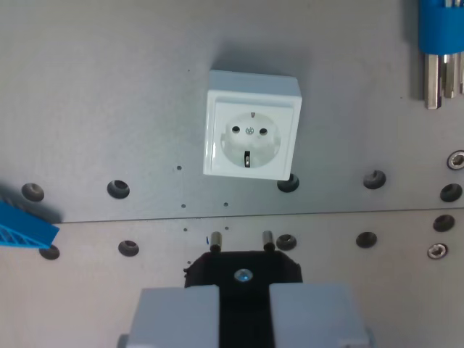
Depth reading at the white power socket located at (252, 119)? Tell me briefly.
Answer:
295 millimeters, roughly.
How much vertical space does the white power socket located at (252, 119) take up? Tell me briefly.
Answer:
I'd say 51 millimeters.
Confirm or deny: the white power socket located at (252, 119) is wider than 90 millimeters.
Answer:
No
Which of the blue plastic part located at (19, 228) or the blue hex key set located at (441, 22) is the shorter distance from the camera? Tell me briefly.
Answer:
Pretty sure it's the blue hex key set.
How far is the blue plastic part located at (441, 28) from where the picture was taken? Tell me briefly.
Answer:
It's 285 millimeters away.
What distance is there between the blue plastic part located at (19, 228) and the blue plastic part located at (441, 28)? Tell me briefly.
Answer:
335 millimeters
